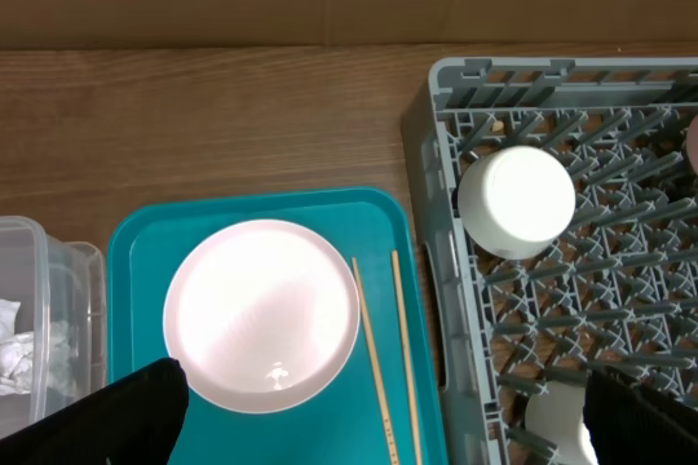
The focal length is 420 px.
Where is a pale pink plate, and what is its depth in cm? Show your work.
Location: (261, 315)
Edge pixels: (212, 235), (313, 396)
Span in the image = sqrt((313 - 212)^2 + (396 - 235)^2) = 190 px
Actual span ≈ 18.8 cm
Depth = focal length * actual span / span in the image = 420 * 18.8 / 190 = 41.6 cm
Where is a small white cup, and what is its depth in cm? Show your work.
Location: (517, 193)
Edge pixels: (493, 153), (541, 249)
Span in the image = sqrt((541 - 493)^2 + (249 - 153)^2) = 107 px
Actual span ≈ 10.4 cm
Depth = focal length * actual span / span in the image = 420 * 10.4 / 107 = 40.8 cm
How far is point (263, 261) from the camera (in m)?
0.437
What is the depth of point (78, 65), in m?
0.458
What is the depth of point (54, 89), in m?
0.449
